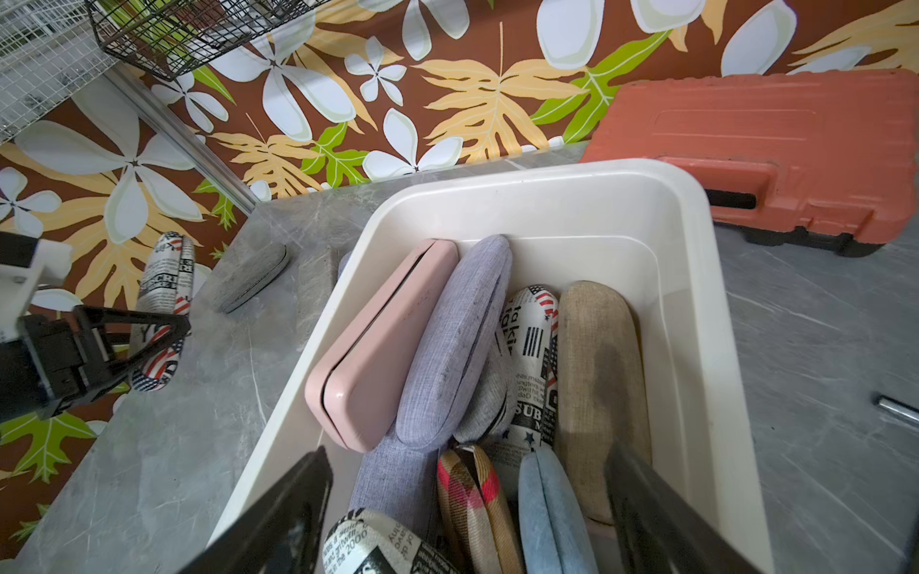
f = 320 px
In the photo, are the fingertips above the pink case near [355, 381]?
No.
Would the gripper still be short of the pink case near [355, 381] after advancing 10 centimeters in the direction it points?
No
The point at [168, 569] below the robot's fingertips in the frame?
Yes.
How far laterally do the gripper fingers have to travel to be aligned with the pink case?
Approximately 5.9 centimeters to the left.
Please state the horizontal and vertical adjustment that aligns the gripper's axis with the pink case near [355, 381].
Shift 5.9 centimeters to the left and 4.0 centimeters down.
